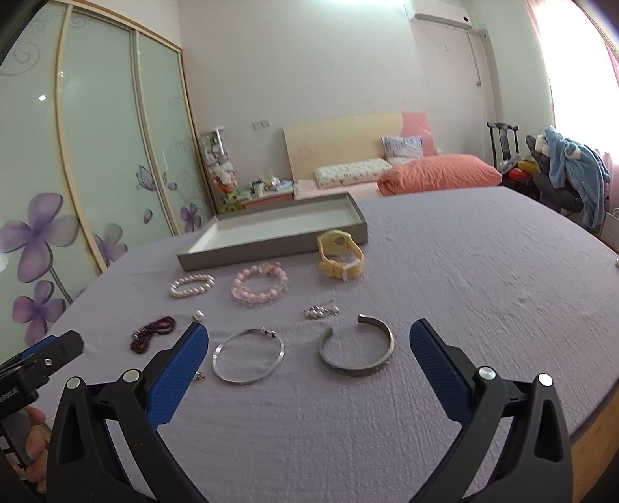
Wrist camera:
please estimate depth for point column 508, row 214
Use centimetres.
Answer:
approximately 37.2 centimetres
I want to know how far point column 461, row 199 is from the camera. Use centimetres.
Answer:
approximately 48.2 centimetres
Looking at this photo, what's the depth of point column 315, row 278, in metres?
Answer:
approximately 0.312 metres
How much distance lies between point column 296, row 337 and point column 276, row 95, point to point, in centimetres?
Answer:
approximately 237.8 centimetres
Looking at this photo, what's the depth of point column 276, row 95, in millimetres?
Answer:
approximately 1978 millimetres
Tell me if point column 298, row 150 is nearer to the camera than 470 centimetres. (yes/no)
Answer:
yes
